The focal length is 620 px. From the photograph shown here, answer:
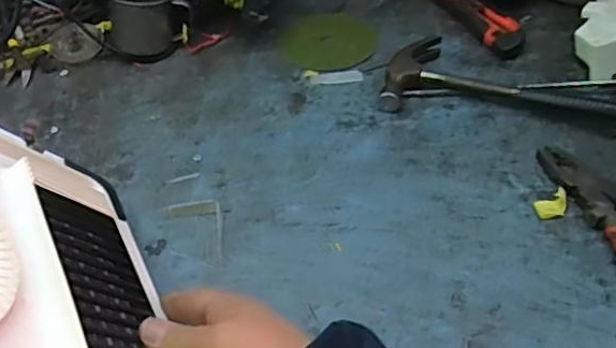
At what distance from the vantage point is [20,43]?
68.8cm

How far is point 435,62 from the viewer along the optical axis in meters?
0.65

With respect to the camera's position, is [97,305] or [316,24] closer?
[97,305]

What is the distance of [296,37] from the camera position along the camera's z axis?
0.70 metres

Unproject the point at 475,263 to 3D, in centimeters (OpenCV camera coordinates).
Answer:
(12.7, 6.8, 48.2)

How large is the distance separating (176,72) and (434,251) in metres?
0.34

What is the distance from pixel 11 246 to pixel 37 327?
6.0 cm

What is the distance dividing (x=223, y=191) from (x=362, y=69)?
0.21 metres

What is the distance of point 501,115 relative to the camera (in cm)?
59.4

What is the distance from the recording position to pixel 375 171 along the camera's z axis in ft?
1.79

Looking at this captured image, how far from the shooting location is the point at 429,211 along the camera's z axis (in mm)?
517

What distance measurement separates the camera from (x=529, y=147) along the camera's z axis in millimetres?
562

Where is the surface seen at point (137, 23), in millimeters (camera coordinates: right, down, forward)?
(-178, -158, 647)

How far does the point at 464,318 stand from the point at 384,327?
0.188 feet

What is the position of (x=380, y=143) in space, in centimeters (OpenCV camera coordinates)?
(6.5, -2.8, 56.9)

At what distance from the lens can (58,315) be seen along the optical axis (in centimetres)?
32.0

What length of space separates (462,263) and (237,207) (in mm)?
187

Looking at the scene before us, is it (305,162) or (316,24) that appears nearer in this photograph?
(305,162)

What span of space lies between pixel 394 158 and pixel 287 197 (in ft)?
0.34

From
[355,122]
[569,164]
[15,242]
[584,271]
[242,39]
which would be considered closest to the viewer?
[15,242]

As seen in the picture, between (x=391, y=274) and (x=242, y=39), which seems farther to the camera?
(x=242, y=39)

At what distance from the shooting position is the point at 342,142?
1.879 ft

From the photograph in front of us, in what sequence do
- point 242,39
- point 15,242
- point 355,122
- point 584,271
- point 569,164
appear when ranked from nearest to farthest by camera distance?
point 15,242
point 584,271
point 569,164
point 355,122
point 242,39
